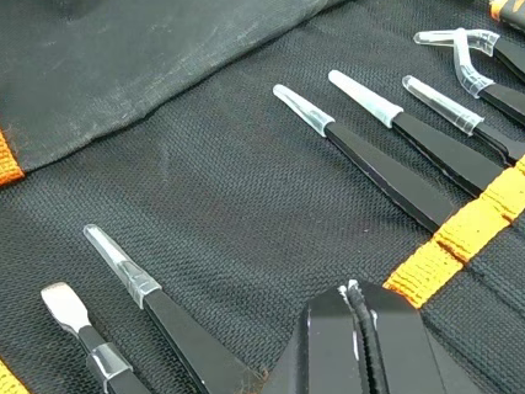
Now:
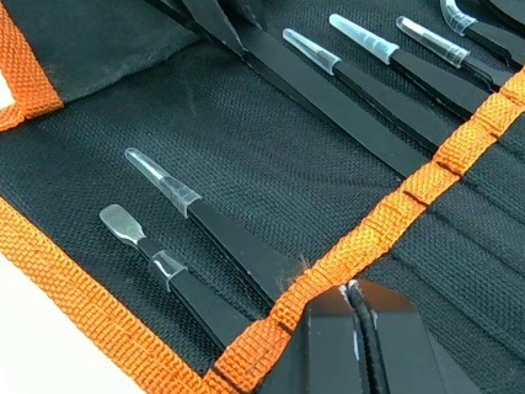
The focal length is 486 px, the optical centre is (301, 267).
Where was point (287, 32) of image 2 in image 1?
[277, 88]
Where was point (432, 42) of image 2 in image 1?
[441, 106]
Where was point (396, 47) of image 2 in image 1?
[400, 109]
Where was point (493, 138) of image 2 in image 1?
[506, 221]
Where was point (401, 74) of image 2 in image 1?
[404, 140]
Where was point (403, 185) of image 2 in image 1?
[396, 270]
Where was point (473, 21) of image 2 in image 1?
[490, 83]
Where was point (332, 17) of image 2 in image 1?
[332, 74]
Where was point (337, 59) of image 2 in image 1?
[330, 120]
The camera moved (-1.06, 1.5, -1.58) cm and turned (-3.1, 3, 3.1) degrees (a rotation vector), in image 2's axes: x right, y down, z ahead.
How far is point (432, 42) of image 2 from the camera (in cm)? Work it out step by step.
Match in image 1: (441, 106)
Lens distortion: small
Without the rotation = (441, 106) rotated by (3.1, -3, -3.1) degrees = (407, 72)
Shift in y = 72 - 42 = 30 px
Pixels from centre = 72 - 267 = -195 px
Depth = (focal length * move down - pixels from centre * move ahead) / shift = (486 * 1.5 - (-195) * (-1.58)) / 30 = (729 - 308.1) / 30 = 420.9 / 30 = 14.0 cm
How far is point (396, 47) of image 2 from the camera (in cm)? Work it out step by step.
Match in image 1: (400, 109)
Lens distortion: small
Without the rotation = (400, 109) rotated by (3.1, -3, -3.1) degrees = (366, 76)
Shift in x = 366 - 396 = -30 px
Pixels from centre = 366 - 301 = 65 px
Depth = (focal length * move right - pixels from centre * move ahead) / shift = (486 * (-1.06) - 65 * (-1.58)) / (-30) = (-515.16 - (-102.7)) / (-30) = -412.46 / (-30) = 13.7 cm
